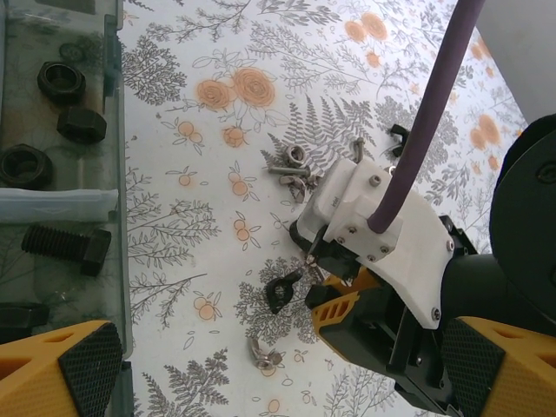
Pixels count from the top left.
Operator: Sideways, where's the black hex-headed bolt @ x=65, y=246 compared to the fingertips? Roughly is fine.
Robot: 12 cm left.
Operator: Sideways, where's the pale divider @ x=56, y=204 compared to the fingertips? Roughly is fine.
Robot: 11 cm left.
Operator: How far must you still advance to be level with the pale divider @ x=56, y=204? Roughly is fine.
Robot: About 8 cm.
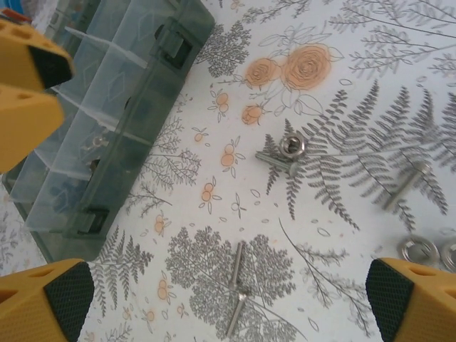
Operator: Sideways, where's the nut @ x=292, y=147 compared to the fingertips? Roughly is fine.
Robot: 5 cm right.
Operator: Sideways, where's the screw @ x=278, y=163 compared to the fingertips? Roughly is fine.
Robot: 4 cm right.
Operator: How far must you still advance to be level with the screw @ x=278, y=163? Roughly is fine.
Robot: About 12 cm.
